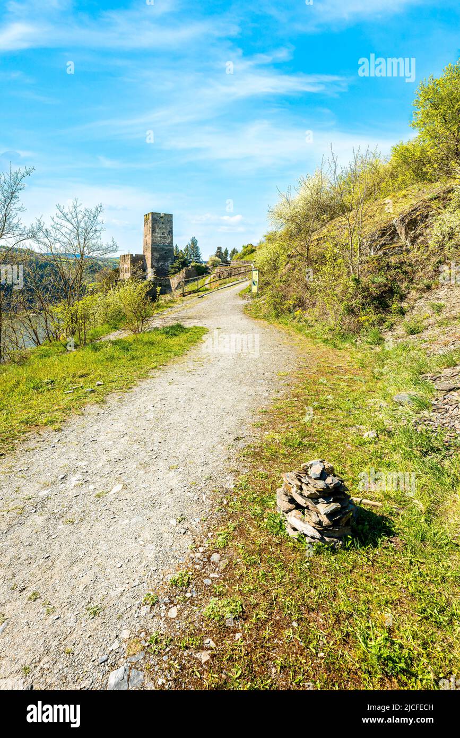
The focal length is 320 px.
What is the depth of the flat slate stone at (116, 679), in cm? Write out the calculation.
Edge pixels: (121, 666), (121, 690)
True size ≈ 18.1 cm
Size in the image = 690 - 666 = 24 px
Distance = focal length × true size / size in the image = 320 × 18.1 / 24 = 241.3 cm
